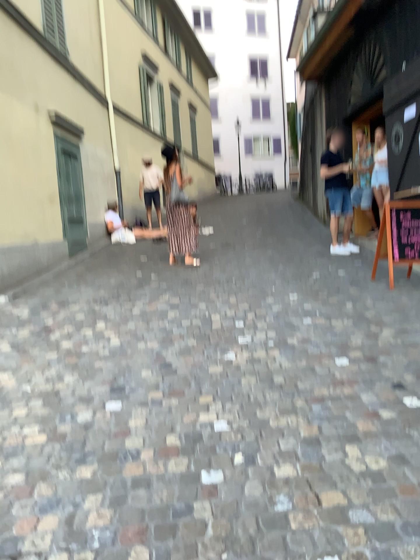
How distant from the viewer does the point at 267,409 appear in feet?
8.52

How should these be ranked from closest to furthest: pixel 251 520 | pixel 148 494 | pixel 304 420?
1. pixel 251 520
2. pixel 148 494
3. pixel 304 420

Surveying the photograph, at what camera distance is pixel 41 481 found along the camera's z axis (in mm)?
2062

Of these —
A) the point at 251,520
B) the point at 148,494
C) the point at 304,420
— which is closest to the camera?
the point at 251,520

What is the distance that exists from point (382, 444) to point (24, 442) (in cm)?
178

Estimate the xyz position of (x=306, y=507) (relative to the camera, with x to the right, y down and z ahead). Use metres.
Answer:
(0.38, 0.92, 1.83)

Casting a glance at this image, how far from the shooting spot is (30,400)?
2846 millimetres

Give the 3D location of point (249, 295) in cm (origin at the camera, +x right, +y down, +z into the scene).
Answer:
(39, 21, 450)

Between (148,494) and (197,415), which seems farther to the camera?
(197,415)

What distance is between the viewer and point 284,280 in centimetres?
494

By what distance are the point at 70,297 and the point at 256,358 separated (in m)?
2.21

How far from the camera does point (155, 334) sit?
375cm

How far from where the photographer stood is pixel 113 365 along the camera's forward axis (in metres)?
3.26

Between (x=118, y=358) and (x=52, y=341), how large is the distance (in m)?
0.72

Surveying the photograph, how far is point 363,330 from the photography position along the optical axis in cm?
363

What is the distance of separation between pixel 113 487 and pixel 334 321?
238 centimetres

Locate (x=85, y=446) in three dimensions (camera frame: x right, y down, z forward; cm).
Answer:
(-62, 86, 232)

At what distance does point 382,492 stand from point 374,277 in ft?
10.5

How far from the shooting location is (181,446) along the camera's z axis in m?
2.28

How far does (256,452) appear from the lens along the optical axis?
221 cm

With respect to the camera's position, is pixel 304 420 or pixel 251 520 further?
pixel 304 420

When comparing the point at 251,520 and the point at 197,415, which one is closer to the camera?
the point at 251,520

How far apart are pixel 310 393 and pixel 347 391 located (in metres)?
0.22
